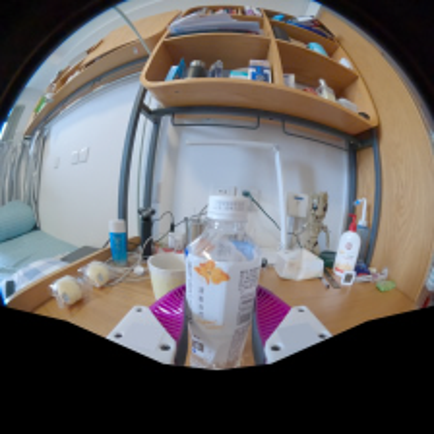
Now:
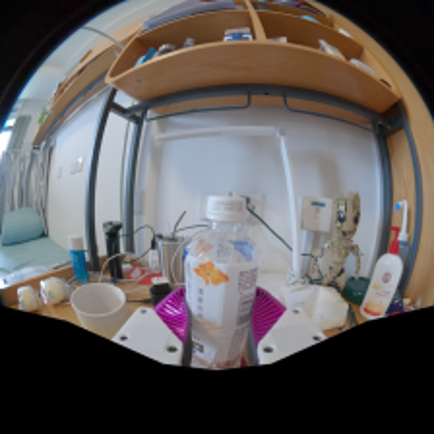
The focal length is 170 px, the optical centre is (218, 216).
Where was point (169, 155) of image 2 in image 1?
[185, 155]
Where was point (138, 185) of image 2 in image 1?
[155, 177]
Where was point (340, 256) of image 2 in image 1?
[314, 233]
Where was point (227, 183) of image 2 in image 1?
[233, 180]
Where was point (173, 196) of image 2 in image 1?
[188, 188]
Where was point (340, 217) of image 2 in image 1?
[313, 207]
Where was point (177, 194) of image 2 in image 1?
[192, 187]
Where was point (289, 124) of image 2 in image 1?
[281, 139]
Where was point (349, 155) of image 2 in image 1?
[323, 164]
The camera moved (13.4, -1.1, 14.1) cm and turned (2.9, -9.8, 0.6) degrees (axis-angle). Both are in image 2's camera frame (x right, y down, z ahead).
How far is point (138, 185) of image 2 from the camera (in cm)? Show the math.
In image 1: (155, 177)
Lens distortion: too large to triangulate
Estimated depth: about 53.1 cm
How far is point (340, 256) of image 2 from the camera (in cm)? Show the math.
In image 1: (314, 233)
Lens distortion: too large to triangulate
Estimated depth: about 27.9 cm
